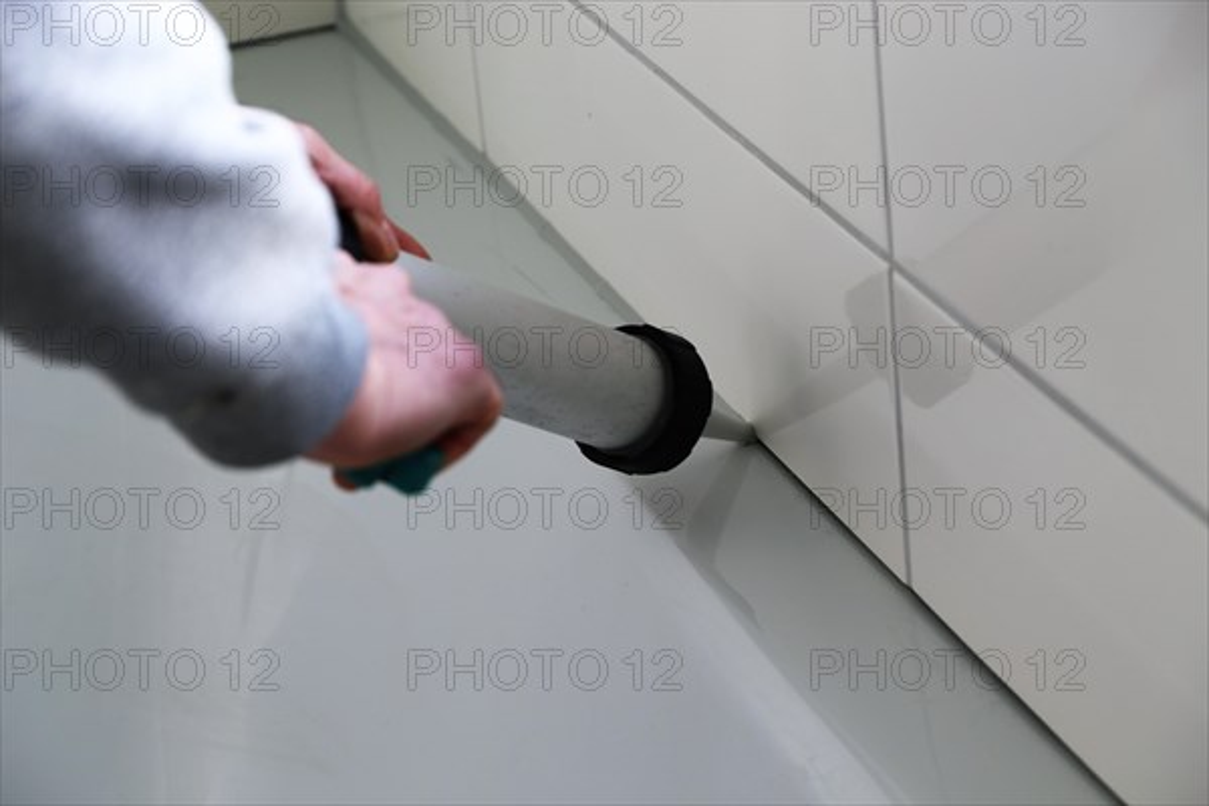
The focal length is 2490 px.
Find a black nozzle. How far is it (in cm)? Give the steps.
Location: (672, 414)
Endpoints: (643, 474), (688, 341)
Size in pixels = √((688 − 643)² + (474 − 341)²) = 140 px
Physical size ≈ 5.6 cm
Depth = focal length × physical size ÷ size in pixels = 2490 × 5.6 ÷ 140 = 99.6 cm
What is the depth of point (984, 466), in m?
0.915
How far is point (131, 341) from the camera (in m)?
0.620
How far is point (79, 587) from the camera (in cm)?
112.5
